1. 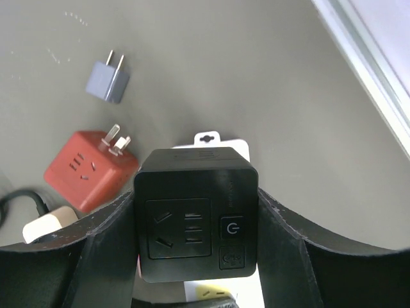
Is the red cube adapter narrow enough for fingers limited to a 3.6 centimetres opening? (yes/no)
No.
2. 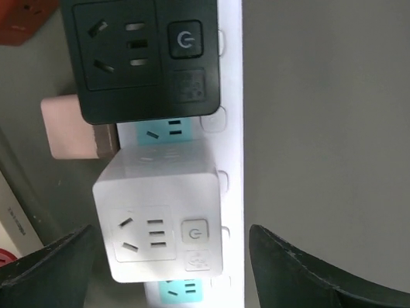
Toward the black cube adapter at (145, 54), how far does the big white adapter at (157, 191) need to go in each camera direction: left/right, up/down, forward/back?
0.3 centimetres to the left, 5.3 centimetres up, 2.6 centimetres back.
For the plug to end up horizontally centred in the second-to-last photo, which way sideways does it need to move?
Right.
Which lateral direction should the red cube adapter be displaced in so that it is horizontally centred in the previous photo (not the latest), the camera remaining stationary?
Right.
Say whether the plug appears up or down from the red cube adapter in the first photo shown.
Up.
